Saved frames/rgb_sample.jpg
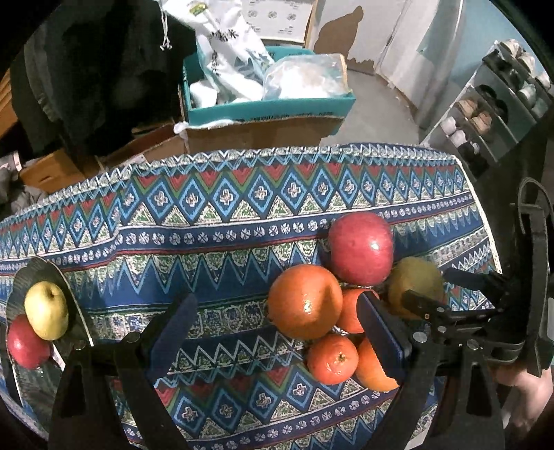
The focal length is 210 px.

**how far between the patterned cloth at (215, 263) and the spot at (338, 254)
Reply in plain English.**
~0.112 m

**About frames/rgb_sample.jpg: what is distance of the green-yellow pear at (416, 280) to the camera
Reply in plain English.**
Close to 0.170 m.

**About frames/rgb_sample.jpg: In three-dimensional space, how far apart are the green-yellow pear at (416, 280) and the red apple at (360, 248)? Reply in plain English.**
That's roughly 0.073 m.

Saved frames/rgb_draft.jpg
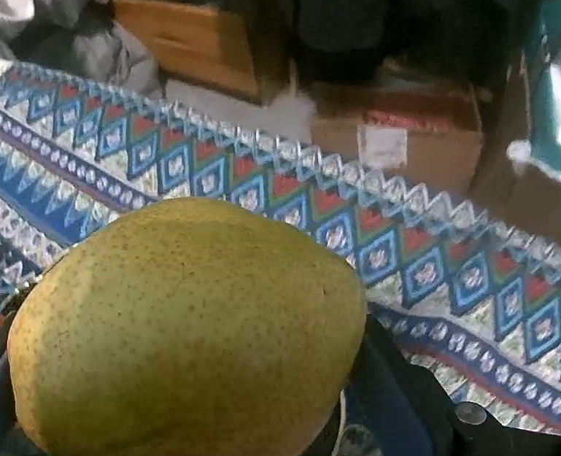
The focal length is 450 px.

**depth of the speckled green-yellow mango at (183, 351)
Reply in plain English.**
0.080 m from the camera.

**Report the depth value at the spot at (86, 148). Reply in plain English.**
Looks like 0.381 m.

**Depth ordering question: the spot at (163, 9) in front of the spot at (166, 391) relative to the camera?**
No.

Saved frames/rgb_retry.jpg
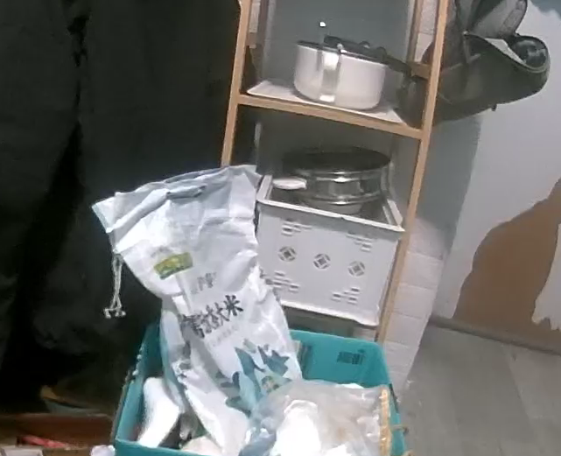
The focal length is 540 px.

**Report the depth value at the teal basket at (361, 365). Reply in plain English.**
0.802 m.

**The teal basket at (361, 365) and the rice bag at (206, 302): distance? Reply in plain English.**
Straight line: 0.283 m.

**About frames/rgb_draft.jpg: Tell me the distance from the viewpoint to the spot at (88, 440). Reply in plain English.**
Looks like 0.077 m.

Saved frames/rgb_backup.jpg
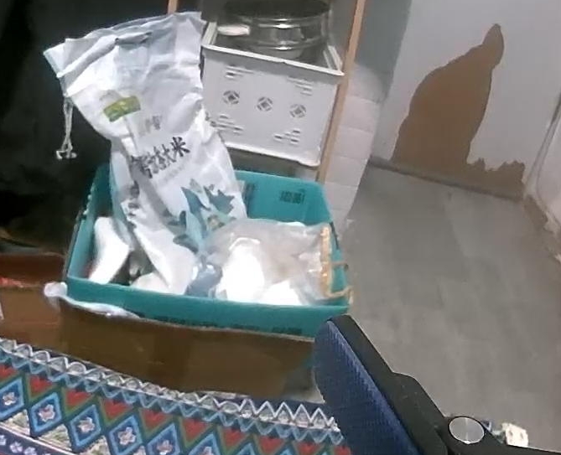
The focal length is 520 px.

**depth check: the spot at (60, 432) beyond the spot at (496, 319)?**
No.

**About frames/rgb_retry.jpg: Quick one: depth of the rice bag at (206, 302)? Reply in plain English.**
It's about 0.659 m away.

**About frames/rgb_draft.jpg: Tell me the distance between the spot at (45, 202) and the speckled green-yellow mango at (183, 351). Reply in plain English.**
It's about 0.351 m.

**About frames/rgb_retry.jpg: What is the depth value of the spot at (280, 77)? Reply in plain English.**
The depth is 1.033 m.

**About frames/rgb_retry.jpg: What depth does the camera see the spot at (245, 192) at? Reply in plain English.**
I'd estimate 0.706 m.

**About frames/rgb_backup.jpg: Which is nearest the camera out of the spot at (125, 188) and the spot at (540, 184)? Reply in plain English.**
Looks like the spot at (125, 188).

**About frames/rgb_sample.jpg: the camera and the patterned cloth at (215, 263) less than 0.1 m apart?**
No.

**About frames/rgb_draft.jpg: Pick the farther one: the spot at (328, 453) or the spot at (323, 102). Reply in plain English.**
I think the spot at (323, 102).

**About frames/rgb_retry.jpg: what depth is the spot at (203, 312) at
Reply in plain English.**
I'd estimate 0.632 m.

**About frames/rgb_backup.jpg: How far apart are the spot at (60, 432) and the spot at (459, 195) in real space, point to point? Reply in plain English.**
Looks like 1.627 m.

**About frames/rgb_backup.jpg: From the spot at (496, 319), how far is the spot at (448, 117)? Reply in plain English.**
My estimate is 0.721 m.

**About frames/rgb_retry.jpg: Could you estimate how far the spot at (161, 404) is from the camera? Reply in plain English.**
The depth is 0.653 m.

